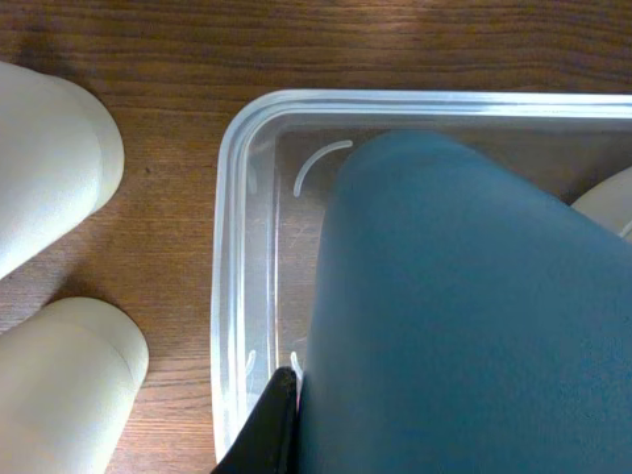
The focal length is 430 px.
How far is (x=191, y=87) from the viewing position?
0.201m

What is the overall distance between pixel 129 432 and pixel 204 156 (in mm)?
175

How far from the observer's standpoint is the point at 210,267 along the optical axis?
0.227 metres

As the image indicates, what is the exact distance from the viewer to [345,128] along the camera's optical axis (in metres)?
0.207

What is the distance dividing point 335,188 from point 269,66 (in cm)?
6.5

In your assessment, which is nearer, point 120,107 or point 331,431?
point 331,431

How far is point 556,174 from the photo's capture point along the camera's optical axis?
219 mm

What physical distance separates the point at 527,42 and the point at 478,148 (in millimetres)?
52

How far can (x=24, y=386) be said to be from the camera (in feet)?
0.502

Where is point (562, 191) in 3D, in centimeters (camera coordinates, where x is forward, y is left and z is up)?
(22.1, -12.7, 2.3)

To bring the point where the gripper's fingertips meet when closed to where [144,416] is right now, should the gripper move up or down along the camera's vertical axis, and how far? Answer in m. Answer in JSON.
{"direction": "down", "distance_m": 0.074}

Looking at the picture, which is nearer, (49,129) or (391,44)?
(49,129)

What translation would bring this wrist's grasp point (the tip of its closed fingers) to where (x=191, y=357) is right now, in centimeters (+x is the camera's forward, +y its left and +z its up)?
(14.7, 6.8, -3.5)

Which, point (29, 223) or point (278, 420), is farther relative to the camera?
point (29, 223)

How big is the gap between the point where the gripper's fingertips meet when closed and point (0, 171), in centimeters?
10.3

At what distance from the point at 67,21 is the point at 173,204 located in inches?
3.73

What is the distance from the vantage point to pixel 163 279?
22.8 centimetres

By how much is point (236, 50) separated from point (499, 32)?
4.84 inches

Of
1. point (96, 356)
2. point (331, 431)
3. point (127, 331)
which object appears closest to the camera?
point (331, 431)

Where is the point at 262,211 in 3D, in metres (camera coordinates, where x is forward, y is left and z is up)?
(0.217, 0.027, 0.013)

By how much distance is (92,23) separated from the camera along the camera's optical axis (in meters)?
0.192

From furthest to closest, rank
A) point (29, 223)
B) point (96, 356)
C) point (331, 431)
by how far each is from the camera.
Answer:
point (96, 356), point (29, 223), point (331, 431)

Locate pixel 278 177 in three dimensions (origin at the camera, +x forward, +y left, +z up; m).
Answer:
(0.214, 0.019, 0.030)

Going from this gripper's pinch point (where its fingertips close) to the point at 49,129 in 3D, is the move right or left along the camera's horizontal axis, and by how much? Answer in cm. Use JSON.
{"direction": "left", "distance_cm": 9.0}

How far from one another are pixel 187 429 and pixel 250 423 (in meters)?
0.218

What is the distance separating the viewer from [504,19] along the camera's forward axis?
0.649 ft

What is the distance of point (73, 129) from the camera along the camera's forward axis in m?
0.161
